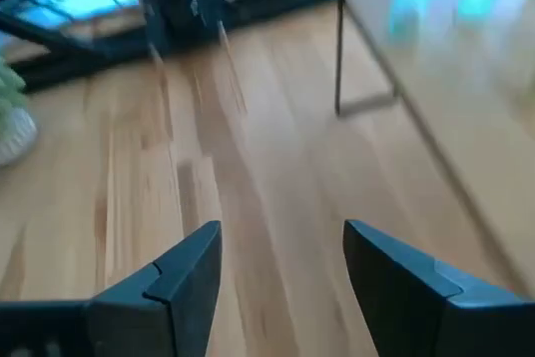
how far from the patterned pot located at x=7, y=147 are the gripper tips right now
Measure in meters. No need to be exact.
0.45 m.
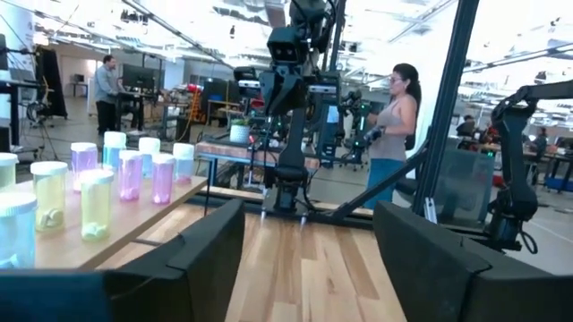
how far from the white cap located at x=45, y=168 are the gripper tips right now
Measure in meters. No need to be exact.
0.27 m.
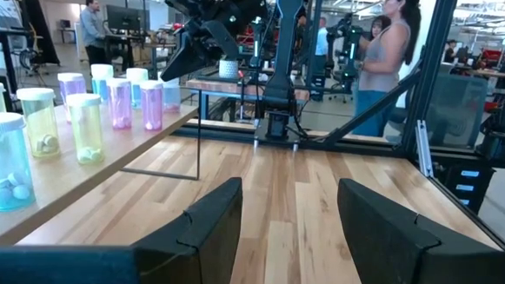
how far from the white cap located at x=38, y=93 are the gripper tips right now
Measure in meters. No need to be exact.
0.26 m.
